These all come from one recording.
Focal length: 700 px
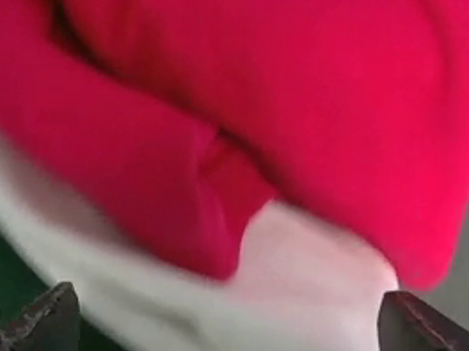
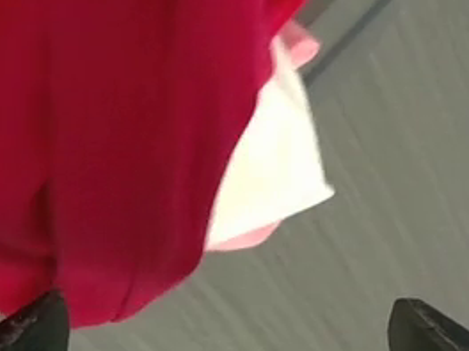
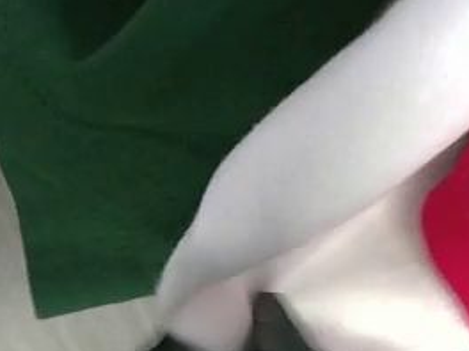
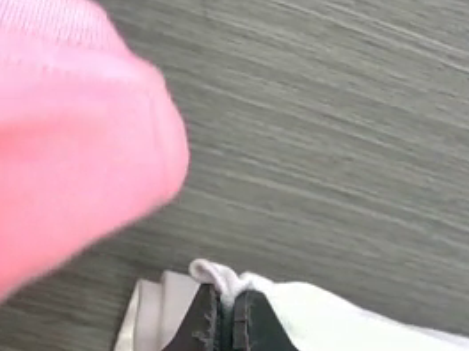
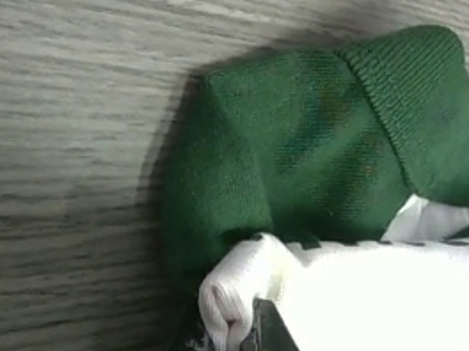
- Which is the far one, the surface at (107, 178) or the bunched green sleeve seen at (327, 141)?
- The bunched green sleeve seen at (327, 141).
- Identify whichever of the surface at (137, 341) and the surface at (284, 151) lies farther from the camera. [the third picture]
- The surface at (137, 341).
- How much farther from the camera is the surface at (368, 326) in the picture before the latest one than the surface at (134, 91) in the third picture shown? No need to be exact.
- 65 mm.
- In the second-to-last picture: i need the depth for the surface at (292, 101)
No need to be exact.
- 255 mm.
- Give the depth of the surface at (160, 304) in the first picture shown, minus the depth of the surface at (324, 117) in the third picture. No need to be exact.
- 46 mm.
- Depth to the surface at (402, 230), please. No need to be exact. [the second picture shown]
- 500 mm.
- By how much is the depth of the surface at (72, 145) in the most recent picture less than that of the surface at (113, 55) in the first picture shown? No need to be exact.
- 52 mm.
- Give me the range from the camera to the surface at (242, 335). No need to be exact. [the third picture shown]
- 120 mm.
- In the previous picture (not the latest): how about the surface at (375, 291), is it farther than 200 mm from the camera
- Yes.
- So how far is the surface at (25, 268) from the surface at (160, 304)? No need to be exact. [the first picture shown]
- 37 mm.
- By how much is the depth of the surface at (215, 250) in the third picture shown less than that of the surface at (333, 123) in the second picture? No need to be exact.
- 315 mm.
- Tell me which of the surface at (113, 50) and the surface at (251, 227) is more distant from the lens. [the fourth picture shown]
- The surface at (251, 227).
